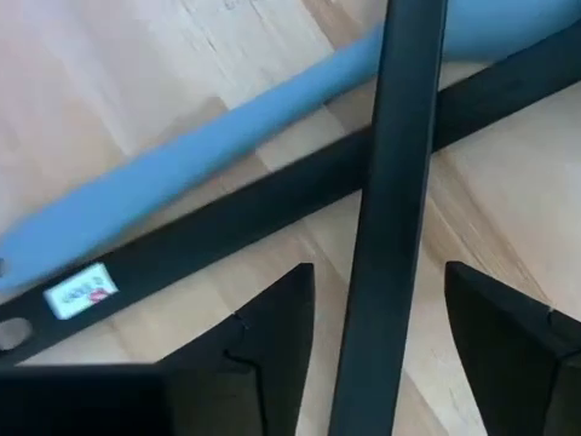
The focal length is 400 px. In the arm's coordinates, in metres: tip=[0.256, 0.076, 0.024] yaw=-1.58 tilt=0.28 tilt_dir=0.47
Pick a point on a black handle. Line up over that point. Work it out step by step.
Black handle: pixel (391, 207)
Where the gripper would land: (389, 271)
Gap right in the picture: about 0.000 m
Gap up in the picture: about 0.020 m
Picture right, in the arm's axes = (cos(yaw), sin(yaw)) = (cos(-1.58), sin(-1.58)) = (-0.009, -1.000)
Picture up, in the arm's axes = (-sin(yaw), cos(yaw)) = (1.000, -0.009)
Move = gap right * picture right + gap up * picture up = 0.000 * (-0.009, -1.000) + 0.020 * (1.000, -0.009) = (0.020, 0.000) m
New position = tip + move = (0.256, 0.076) + (0.020, 0.000) = (0.276, 0.076) m
Distance to move = sqrt(0.020^2 + 0.000^2) = 0.02000 m
Lined up before moving (within 0.02 m)? 0.02000 >= 0.02, so no
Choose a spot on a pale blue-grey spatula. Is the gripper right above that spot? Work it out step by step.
Pale blue-grey spatula: pixel (183, 170)
Where the gripper would land: (389, 271)
Gap right in the picture: about -0.072 m
Gap up in the picture: about 0.030 m
Picture right, in the arm's axes = (cos(yaw), sin(yaw)) = (cos(-1.58), sin(-1.58)) = (-0.009, -1.000)
Picture up, in the arm's axes = (-sin(yaw), cos(yaw)) = (1.000, -0.009)
Move = gap right * picture right + gap up * picture up = -0.072 * (-0.009, -1.000) + 0.030 * (1.000, -0.009) = (0.031, 0.072) m
New position = tip + move = (0.256, 0.076) + (0.031, 0.072) = (0.287, 0.148) m
Distance to move = sqrt(0.031^2 + 0.072^2) = 0.078 m
Lined up (within 0.02 m)? 0.078 >= 0.02, so no
